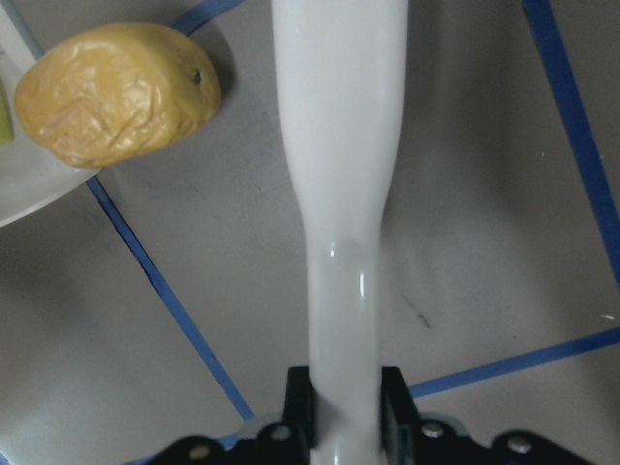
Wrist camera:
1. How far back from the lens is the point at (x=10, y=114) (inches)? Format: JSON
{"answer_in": 10}
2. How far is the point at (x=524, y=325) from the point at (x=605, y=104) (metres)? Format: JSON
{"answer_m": 0.12}
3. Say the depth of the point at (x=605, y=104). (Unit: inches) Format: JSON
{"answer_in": 8}
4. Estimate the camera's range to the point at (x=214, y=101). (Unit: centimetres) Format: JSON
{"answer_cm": 20}
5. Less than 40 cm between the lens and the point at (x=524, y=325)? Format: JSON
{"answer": true}
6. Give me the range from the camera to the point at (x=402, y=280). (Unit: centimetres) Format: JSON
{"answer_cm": 25}
